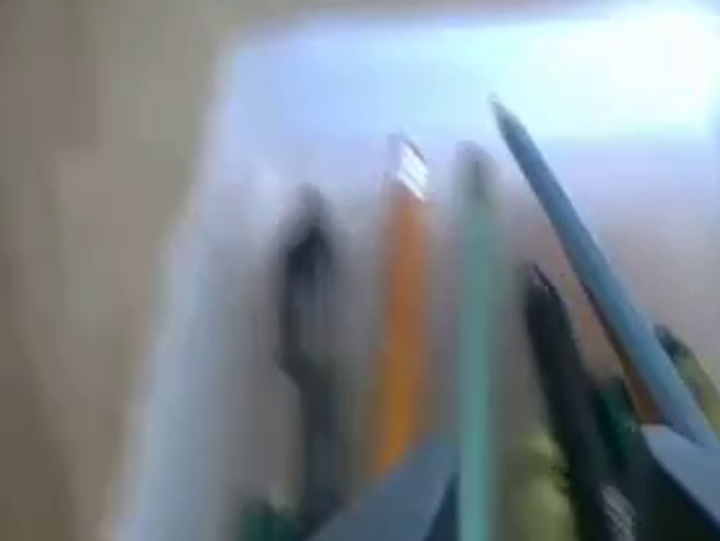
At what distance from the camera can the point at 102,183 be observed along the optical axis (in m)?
0.242

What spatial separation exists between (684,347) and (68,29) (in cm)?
22.7

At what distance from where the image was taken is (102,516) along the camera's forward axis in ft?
0.557

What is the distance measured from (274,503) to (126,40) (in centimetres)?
18.4

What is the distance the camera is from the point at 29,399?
0.629 feet

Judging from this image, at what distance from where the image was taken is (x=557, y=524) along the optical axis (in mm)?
159

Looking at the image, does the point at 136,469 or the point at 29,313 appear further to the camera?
the point at 29,313

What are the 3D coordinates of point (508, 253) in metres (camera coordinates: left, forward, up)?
(-0.038, 0.213, 0.004)

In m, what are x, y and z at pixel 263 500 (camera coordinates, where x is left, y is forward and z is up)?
(0.019, 0.168, -0.046)

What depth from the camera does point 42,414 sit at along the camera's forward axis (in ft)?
0.617

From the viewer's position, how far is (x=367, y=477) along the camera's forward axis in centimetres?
17.1

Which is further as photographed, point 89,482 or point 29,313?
point 29,313

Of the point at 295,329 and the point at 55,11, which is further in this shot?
the point at 55,11

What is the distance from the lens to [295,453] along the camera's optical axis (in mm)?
177

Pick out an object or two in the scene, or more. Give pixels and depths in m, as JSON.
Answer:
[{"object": "thin green pen", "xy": [471, 344], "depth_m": 0.193}]

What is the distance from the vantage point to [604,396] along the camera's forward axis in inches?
6.92

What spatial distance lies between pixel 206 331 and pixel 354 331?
0.114 feet

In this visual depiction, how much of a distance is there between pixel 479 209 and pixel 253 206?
0.200 feet
